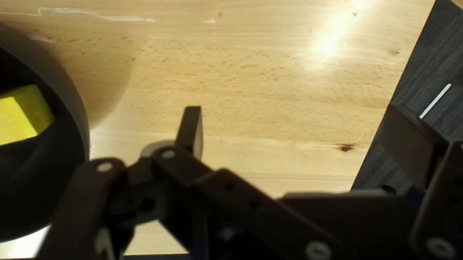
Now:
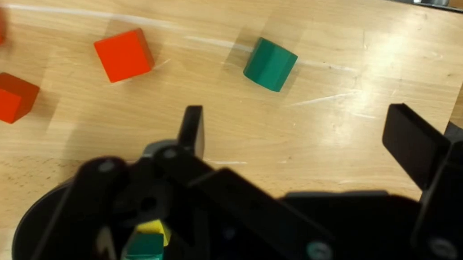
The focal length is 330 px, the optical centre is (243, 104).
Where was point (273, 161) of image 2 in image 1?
[197, 11]
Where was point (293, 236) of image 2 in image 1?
on the gripper
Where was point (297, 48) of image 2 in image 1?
out of view
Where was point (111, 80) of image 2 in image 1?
out of view
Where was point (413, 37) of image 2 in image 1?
out of view
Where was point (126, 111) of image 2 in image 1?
out of view
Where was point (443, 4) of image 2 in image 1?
out of view
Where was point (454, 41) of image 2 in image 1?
out of view
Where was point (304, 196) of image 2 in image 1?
on the gripper
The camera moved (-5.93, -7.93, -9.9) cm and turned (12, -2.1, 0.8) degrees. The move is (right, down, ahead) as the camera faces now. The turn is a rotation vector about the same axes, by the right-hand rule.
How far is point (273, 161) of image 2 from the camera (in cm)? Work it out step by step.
Match in image 1: (197, 11)
Lens distortion: small
Without the rotation = (197, 11) rotated by (-12, 2.1, -0.8) degrees = (210, 83)
Parallax in y = 83 - 161 = -78 px
Pixels from centre = 83 - 104 = -21 px
Depth = (focal length × move down - pixels from centre × move ahead) / parallax = (330 × (-7.93) - (-21) × (-9.9)) / (-78) = (-2616.9 - 207.9) / (-78) = -2824.8 / (-78) = 36.2 cm
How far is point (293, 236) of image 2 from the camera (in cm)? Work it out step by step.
Match in image 1: it moves with the camera, so can't triangulate
Depth ≈ 7.0 cm
